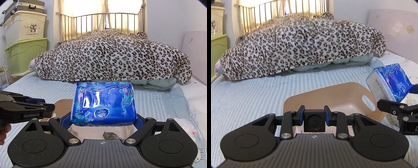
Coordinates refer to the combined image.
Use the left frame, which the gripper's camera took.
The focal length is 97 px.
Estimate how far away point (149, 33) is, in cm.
99.8
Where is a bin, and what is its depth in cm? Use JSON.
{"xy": [61, 103], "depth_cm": 39.5}
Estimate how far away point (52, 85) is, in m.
0.744
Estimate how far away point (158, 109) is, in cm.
48.4
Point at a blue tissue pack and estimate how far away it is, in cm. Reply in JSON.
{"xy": [103, 103], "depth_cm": 11.7}
